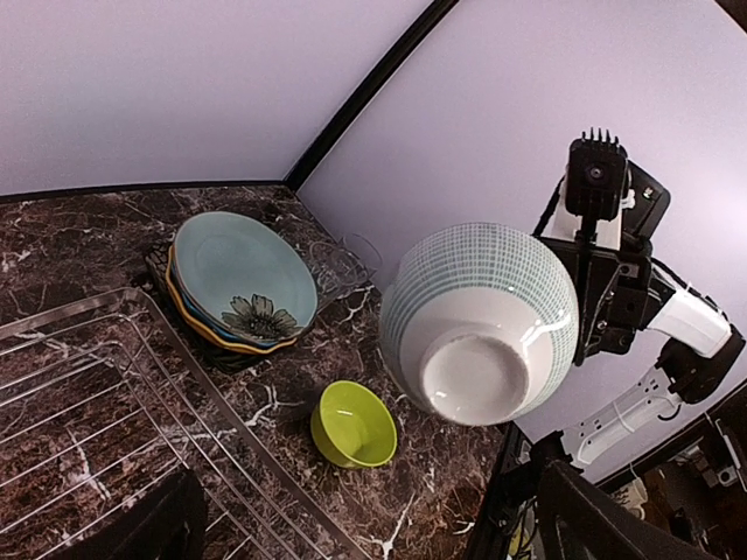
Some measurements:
Measured from the camera, the yellow-green bowl at (354, 431) is 48.1 cm away.
The left/right gap between the gripper fingers and the yellow-green bowl at (354, 431) measures 1.6 cm left.
